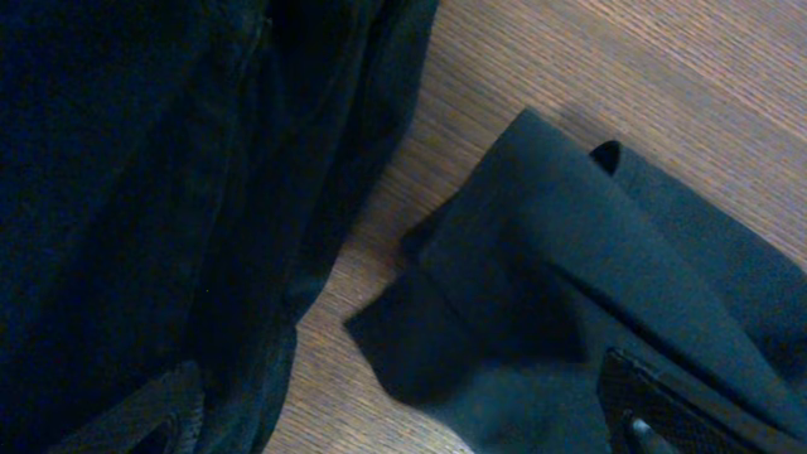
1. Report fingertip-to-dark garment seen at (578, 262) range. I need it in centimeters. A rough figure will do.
7
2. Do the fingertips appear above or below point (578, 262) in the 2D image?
below
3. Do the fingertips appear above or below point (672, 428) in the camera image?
above
